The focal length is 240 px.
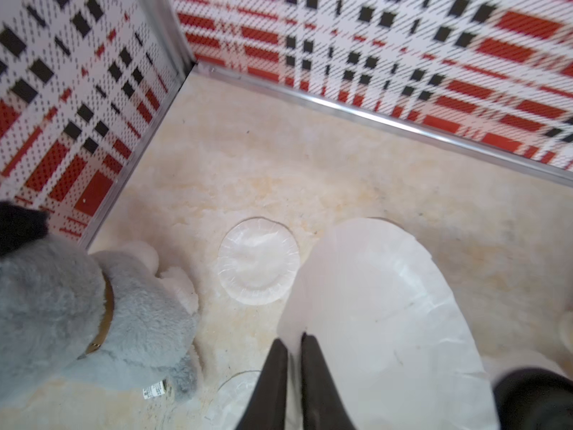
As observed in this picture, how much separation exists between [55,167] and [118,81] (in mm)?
158

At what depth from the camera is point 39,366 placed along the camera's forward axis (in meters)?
0.167

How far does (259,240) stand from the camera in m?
0.367

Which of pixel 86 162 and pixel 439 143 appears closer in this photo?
pixel 86 162

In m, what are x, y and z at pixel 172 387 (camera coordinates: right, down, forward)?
(-0.130, 0.185, 0.282)

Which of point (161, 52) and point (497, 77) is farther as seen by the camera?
point (161, 52)

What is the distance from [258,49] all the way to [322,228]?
1.086 feet

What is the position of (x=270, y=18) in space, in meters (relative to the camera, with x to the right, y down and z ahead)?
(-0.025, -0.296, 0.386)

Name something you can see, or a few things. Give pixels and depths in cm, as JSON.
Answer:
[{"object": "table", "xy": [246, 172], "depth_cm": 40.7}, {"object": "grey plush toy", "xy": [38, 298], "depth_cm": 16.4}]

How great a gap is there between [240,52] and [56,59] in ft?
0.900

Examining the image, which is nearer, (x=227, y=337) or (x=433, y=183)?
(x=227, y=337)

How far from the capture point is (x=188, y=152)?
0.416m

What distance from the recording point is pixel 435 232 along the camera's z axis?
0.380 m

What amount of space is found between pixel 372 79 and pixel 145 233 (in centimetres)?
45.0

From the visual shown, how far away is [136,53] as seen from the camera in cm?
41.3

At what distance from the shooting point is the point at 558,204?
0.399 meters

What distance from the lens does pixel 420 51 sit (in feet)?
1.183

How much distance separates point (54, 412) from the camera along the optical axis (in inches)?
11.95
